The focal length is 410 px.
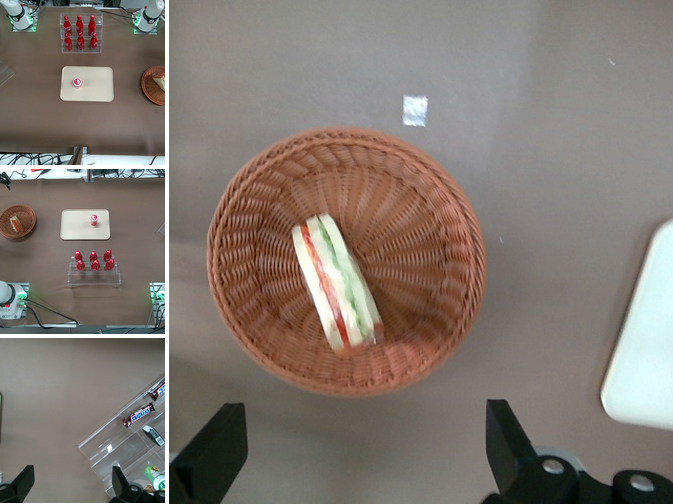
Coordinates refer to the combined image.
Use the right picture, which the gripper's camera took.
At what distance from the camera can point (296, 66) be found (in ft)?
1.410

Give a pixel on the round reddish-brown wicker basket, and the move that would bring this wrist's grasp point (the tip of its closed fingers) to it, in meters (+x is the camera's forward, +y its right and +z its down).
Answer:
(427,211), offset (0.299, 0.030, -0.100)

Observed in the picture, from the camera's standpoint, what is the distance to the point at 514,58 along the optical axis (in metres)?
0.443

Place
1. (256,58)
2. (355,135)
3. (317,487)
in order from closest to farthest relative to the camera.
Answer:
(355,135) < (256,58) < (317,487)

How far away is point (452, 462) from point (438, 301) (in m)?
0.242

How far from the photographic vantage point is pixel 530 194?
477mm

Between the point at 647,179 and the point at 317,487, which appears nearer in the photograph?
the point at 647,179

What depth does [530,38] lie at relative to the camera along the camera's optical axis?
44.0 centimetres

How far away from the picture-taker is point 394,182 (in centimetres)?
45.1

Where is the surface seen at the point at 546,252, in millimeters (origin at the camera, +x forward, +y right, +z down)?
(493, 148, 1)

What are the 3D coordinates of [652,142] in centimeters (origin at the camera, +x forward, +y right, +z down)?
(47.2, 25.8, -12.2)

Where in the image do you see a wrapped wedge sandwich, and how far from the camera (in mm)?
[335, 284], 393 mm

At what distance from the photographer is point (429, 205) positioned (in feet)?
1.502

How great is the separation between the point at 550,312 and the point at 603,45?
302 millimetres

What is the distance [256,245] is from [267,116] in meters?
0.144

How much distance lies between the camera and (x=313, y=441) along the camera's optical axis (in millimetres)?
532

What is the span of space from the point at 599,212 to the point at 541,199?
0.069 metres

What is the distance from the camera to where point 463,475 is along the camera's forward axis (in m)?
0.557
